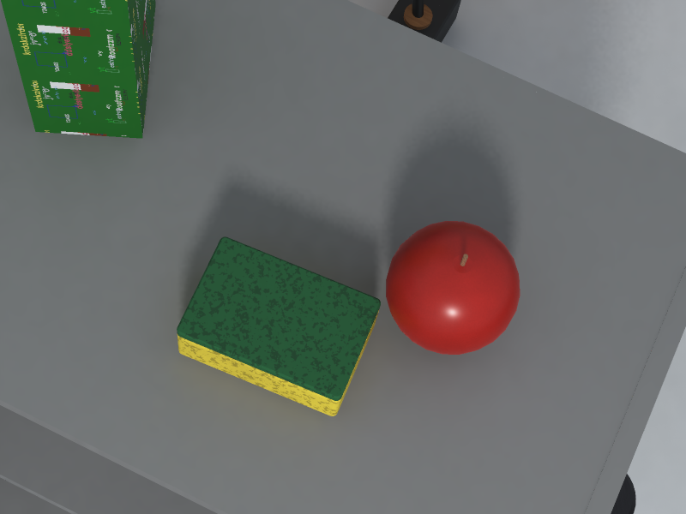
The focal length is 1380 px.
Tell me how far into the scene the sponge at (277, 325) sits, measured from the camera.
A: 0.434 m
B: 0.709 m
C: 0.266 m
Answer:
B
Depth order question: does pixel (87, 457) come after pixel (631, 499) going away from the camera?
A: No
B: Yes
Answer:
A
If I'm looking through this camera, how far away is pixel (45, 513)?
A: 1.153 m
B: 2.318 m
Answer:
A
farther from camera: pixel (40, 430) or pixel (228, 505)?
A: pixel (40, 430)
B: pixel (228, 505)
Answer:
A
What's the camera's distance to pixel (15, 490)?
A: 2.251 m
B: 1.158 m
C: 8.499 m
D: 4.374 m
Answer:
B
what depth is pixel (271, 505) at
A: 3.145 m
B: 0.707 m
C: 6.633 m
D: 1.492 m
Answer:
B
